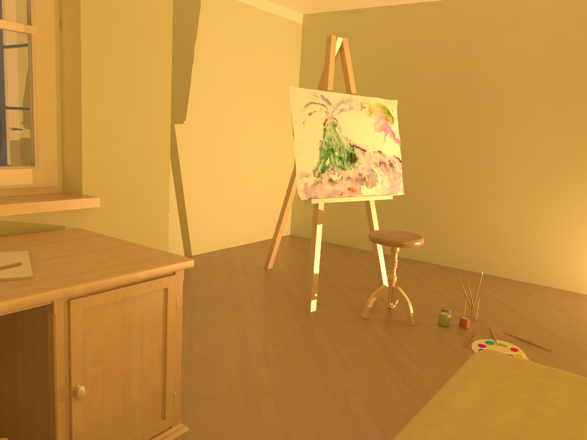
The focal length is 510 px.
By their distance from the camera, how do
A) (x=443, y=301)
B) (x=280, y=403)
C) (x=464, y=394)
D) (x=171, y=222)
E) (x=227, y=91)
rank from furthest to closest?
(x=227, y=91) → (x=171, y=222) → (x=443, y=301) → (x=280, y=403) → (x=464, y=394)

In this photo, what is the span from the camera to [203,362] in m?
2.53

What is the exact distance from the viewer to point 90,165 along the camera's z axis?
210cm

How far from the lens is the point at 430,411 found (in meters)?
1.40

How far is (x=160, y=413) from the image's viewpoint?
1690 mm

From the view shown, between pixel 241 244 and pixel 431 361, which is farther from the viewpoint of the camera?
pixel 241 244

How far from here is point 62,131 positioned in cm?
213

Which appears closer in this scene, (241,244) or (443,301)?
(443,301)

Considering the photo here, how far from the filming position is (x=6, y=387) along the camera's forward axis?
1.58 m

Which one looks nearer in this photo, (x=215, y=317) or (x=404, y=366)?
(x=404, y=366)

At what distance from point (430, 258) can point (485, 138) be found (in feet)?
3.98

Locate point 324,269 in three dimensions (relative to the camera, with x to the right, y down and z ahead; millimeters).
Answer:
(271, 430, 4409)

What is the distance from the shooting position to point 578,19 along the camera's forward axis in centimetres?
397

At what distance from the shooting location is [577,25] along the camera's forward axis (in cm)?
398

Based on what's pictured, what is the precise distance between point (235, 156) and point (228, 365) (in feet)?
8.95

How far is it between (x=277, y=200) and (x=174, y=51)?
6.51 feet

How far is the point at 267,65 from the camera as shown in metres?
5.06

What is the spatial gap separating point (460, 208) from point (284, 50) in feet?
7.84

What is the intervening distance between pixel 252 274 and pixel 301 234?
5.49 feet

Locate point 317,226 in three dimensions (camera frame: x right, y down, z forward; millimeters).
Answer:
(162, 44, 3383)

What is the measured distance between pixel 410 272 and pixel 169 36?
9.73ft

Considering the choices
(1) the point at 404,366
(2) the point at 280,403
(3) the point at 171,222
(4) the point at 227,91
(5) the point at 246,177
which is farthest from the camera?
(5) the point at 246,177

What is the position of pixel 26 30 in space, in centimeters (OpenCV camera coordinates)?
(-103, -73, 195)
